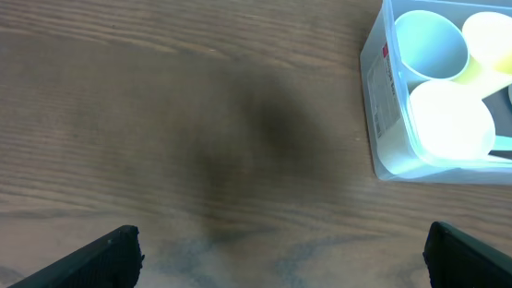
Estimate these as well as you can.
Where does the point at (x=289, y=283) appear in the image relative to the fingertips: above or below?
Below
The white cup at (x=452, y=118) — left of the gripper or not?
No
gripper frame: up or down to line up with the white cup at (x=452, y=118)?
down
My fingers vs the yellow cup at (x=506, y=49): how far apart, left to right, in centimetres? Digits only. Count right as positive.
23.1
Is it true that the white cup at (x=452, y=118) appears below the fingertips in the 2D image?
No
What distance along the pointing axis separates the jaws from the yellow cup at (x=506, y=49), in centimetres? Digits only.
23.6
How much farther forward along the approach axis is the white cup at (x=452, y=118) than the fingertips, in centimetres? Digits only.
15.3
